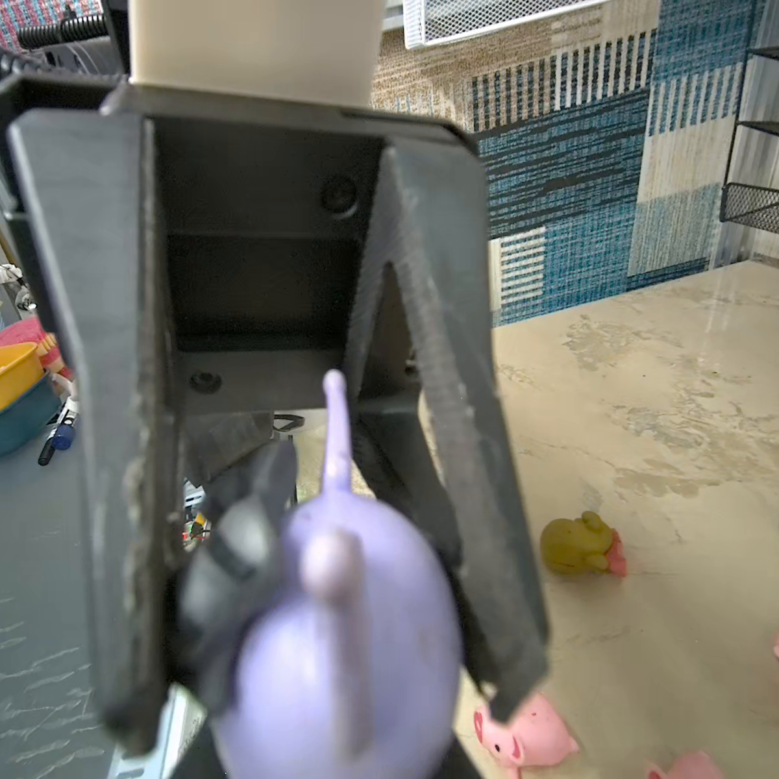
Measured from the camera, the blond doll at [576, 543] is 31.1 cm away.
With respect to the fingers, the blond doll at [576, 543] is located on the right.
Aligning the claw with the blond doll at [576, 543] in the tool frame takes 18.1 cm right and 14.7 cm down.
